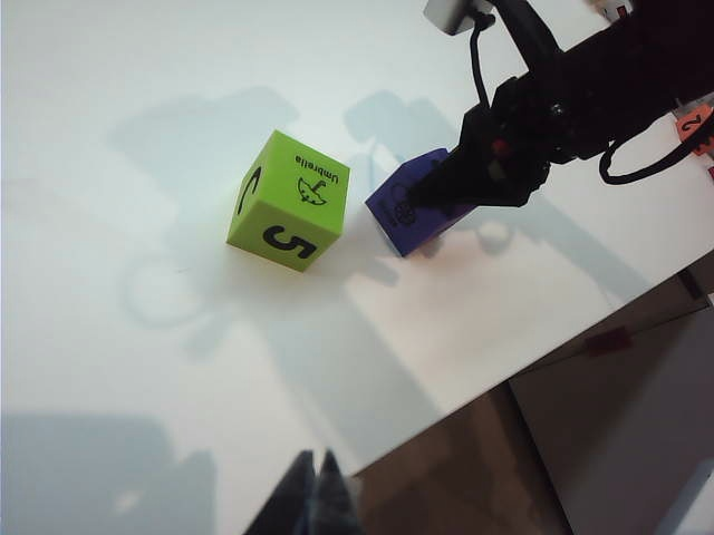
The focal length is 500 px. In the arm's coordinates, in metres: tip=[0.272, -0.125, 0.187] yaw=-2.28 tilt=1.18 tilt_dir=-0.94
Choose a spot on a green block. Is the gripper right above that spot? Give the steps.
Green block: at (288, 214)
Spot straight below the gripper: below the image
Gap right in the image ≈ 0.020 m
Gap up in the image ≈ 0.150 m
Image right, in the arm's axes = (cos(yaw), sin(yaw)) = (cos(-2.28), sin(-2.28)) = (-0.651, -0.759)
Image up, in the arm's axes = (-sin(yaw), cos(yaw)) = (0.759, -0.651)
Move = gap right × image right + gap up × image up = 0.020 × (-0.651, -0.759) + 0.150 × (0.759, -0.651) = (0.101, -0.113) m
Goal = tip + move = (0.272, -0.125) + (0.101, -0.113) = (0.373, -0.238) m
Distance to move = √(0.101² + (-0.113)²) = 0.152 m
Lined up (within 0.02 m)? 0.152 ≥ 0.02, so no
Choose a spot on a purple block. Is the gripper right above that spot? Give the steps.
Purple block: at (409, 227)
Spot straight below the gripper: below the image
Gap right in the image ≈ 0.118 m
Gap up in the image ≈ 0.204 m
Image right, in the arm's axes = (cos(yaw), sin(yaw)) = (cos(-2.28), sin(-2.28)) = (-0.651, -0.759)
Image up, in the arm's axes = (-sin(yaw), cos(yaw)) = (0.759, -0.651)
Move = gap right × image right + gap up × image up = 0.118 × (-0.651, -0.759) + 0.204 × (0.759, -0.651) = (0.078, -0.222) m
Goal = tip + move = (0.272, -0.125) + (0.078, -0.222) = (0.350, -0.347) m
Distance to move = √(0.078² + (-0.222)²) = 0.235 m
Lined up (within 0.02 m)? 0.235 ≥ 0.02, so no
